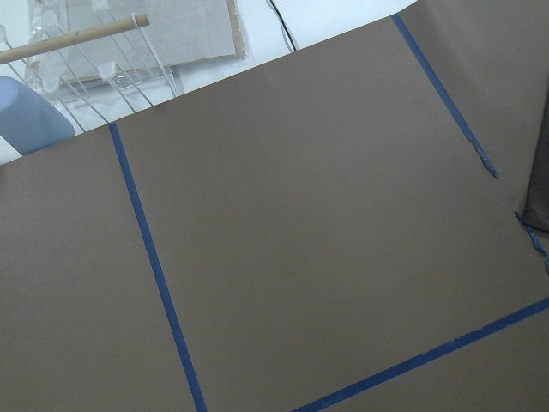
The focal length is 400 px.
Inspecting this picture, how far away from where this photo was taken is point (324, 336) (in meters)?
0.43

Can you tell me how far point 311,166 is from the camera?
0.48m

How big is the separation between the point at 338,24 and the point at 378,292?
0.46 m

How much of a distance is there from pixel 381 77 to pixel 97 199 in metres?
0.39

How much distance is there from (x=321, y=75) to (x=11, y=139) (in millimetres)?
399

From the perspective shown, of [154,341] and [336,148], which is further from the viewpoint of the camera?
[336,148]

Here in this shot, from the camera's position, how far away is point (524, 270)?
435mm

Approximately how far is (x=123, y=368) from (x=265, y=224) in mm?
220

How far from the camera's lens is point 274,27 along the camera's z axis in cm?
66.6

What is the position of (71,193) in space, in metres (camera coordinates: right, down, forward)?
(-0.250, -0.018, 0.491)

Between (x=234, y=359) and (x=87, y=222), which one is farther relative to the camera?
(x=87, y=222)

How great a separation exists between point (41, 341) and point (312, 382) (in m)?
0.30

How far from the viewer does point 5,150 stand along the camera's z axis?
0.57 m

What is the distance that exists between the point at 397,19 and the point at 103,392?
22.79 inches

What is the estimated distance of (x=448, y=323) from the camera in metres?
0.42

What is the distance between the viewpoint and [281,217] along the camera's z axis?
467mm

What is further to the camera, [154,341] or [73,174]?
[73,174]

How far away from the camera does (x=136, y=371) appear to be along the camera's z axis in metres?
0.43

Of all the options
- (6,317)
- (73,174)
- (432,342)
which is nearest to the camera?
(432,342)

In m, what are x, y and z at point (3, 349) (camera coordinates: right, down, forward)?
(-0.302, 0.158, 0.442)

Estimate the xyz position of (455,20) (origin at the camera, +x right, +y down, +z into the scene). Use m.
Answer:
(0.241, -0.250, 0.529)

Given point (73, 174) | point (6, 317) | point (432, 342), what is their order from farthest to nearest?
point (73, 174), point (6, 317), point (432, 342)

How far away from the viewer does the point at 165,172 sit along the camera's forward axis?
0.49 metres
